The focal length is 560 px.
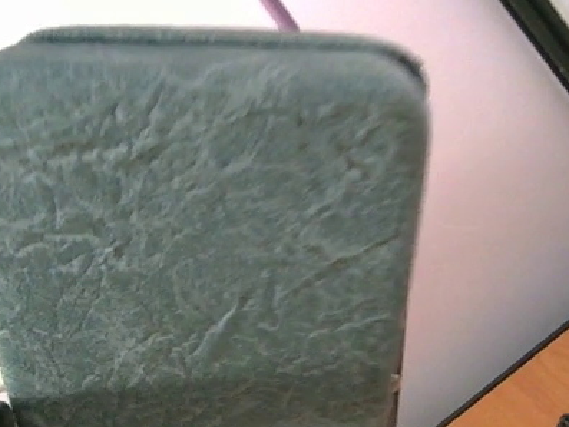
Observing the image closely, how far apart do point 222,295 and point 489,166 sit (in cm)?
61.1

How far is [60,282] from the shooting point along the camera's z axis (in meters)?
0.08

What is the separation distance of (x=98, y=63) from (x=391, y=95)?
0.04 m

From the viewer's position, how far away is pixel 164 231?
0.08 meters

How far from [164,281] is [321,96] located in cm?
3.5

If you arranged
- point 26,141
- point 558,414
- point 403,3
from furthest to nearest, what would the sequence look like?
point 403,3 > point 558,414 > point 26,141

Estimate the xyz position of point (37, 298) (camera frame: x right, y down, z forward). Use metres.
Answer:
(-0.037, 0.013, 0.082)

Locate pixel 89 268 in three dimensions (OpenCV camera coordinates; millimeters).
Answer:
(-28, 8, 81)

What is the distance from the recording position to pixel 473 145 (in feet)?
2.09

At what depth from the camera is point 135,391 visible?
0.294ft

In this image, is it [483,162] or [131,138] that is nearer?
[131,138]

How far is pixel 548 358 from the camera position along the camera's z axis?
56.9cm

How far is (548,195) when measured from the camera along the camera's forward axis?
2.133ft

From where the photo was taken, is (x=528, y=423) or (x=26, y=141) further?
(x=528, y=423)

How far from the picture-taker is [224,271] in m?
0.08

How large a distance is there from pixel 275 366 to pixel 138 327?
0.02 metres

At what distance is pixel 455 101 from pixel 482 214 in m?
0.13

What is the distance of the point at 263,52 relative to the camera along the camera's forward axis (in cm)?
7.5

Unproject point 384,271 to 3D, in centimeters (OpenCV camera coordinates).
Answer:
(1.5, 0.9, 8.3)

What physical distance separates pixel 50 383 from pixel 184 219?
37 millimetres

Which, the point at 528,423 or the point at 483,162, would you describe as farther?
the point at 483,162

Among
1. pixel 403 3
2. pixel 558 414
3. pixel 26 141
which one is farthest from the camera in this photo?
pixel 403 3

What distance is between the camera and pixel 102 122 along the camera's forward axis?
0.07 m
